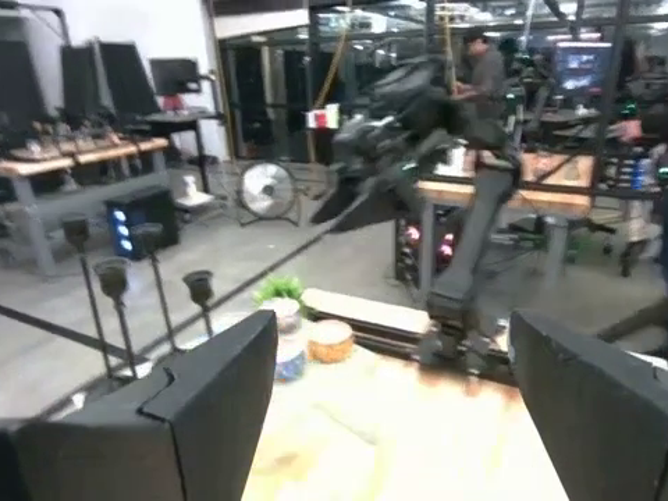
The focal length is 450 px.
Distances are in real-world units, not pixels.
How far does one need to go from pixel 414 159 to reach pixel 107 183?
2.965 meters

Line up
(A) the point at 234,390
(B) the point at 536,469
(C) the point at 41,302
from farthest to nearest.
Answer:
1. (C) the point at 41,302
2. (B) the point at 536,469
3. (A) the point at 234,390

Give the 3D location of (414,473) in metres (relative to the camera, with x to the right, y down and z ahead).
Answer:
(0.118, 0.327, 0.649)

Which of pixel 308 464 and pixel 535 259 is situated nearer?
pixel 308 464

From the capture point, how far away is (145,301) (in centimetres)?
239.9

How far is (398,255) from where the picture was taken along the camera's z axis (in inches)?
108.23

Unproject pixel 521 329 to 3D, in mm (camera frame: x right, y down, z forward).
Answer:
(42, 18, 99)

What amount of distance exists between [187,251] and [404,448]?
103.86 inches

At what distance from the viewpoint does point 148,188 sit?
10.640ft

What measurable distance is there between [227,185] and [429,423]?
365.3 cm

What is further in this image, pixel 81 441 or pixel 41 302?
pixel 41 302

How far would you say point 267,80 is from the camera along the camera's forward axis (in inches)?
157.78

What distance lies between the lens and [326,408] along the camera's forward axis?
78.5 centimetres

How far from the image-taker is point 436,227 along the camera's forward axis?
6.976 ft

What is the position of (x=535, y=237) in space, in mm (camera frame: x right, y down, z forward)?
(1285, -84, 2817)

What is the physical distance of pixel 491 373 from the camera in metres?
0.849

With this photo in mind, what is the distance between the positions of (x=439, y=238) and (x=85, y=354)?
171.9cm

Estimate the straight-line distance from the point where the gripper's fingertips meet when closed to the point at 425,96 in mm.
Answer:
526

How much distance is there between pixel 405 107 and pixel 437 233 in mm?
1616

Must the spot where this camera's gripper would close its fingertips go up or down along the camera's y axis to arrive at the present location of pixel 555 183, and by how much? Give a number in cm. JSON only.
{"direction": "up", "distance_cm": 31.3}

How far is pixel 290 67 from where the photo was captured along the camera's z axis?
3.911 metres

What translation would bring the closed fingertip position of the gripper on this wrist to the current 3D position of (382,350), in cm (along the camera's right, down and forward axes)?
(8.7, 19.1, 84.4)

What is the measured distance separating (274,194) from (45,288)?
5.709ft

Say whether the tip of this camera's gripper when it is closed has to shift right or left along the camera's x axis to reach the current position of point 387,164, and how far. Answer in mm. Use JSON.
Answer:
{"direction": "right", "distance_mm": 55}

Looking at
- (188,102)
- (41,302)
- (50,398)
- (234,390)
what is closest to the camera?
(234,390)

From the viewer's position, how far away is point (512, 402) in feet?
2.606

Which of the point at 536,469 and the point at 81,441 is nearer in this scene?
the point at 81,441
